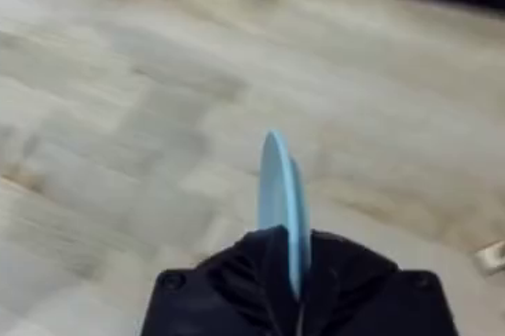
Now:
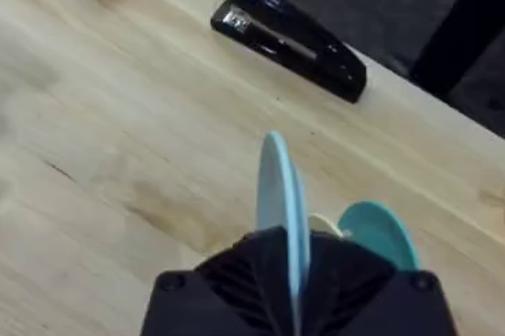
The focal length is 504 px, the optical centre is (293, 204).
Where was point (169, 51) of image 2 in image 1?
[345, 30]
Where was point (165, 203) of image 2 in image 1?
[381, 191]
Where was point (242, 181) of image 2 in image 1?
[461, 151]
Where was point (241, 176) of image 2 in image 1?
[458, 146]
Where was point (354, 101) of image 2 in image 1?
out of view
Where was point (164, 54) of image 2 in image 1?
[340, 34]
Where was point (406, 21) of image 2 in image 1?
out of view
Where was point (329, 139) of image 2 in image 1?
out of view
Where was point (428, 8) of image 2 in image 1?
out of view
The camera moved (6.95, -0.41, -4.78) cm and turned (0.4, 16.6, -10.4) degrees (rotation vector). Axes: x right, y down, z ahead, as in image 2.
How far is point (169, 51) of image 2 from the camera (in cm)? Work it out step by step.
Same point in image 1: (345, 30)
Lens distortion: small
With the camera's turn undone = (345, 30) rotated by (-0.4, -16.6, 10.4) degrees = (229, 32)
Disparity in x = 229 - 169 = 60 px
Pixels from centre = 229 - 293 = -64 px
Depth = (focal length * move right - pixels from centre * move ahead) / disparity = (504 * 6.95 - (-64) * (-4.78)) / 60 = (3502.8 - 305.92) / 60 = 3196.88 / 60 = 53.3 cm
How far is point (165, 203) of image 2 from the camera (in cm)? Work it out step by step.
Same point in image 1: (381, 191)
Lens distortion: small
With the camera's turn undone = (381, 191) rotated by (-0.4, -16.6, 10.4) degrees = (235, 197)
Disparity in x = 235 - 165 = 70 px
Pixels from centre = 235 - 293 = -58 px
Depth = (focal length * move right - pixels from centre * move ahead) / disparity = (504 * 6.95 - (-58) * (-4.78)) / 70 = (3502.8 - 277.24) / 70 = 3225.56 / 70 = 46.1 cm
